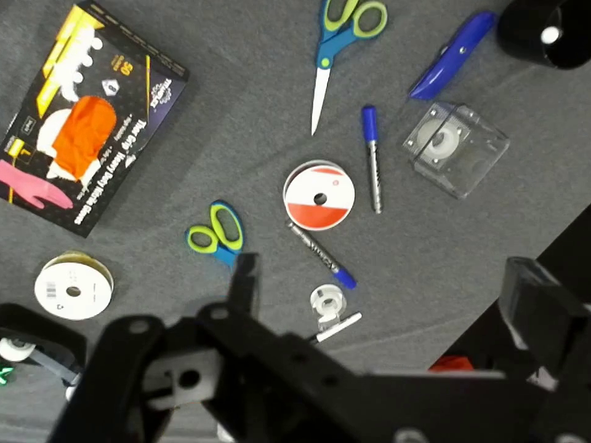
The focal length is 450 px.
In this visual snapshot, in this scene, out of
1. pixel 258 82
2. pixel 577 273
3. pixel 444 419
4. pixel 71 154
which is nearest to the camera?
pixel 444 419

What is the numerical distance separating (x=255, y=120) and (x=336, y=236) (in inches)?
8.89

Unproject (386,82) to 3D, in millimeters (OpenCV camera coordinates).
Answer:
(123, -189, 612)

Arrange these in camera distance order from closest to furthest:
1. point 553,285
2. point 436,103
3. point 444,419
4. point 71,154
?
point 444,419, point 553,285, point 71,154, point 436,103

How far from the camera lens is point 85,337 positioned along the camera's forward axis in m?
0.724

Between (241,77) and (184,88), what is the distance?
7.2 cm

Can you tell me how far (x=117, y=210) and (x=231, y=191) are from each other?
15.8 centimetres

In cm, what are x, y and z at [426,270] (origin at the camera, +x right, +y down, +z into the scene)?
(22.8, 8.5, 77.7)

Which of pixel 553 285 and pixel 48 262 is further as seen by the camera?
pixel 48 262

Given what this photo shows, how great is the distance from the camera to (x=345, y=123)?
0.628 metres

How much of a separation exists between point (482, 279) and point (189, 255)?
0.515m

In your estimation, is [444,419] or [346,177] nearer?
[444,419]

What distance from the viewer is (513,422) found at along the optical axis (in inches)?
3.26

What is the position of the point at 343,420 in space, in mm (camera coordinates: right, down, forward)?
(8, 32, 72)

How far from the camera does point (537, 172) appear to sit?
723 millimetres

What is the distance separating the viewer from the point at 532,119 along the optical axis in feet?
2.225

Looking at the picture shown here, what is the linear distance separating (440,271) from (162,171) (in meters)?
0.490

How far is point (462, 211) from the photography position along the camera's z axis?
733 mm

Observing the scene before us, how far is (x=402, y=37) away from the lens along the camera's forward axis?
0.587 metres

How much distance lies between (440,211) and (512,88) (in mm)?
208

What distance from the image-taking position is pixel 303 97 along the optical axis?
60.0 centimetres

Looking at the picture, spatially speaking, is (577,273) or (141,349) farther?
(577,273)

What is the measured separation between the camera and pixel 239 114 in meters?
0.595
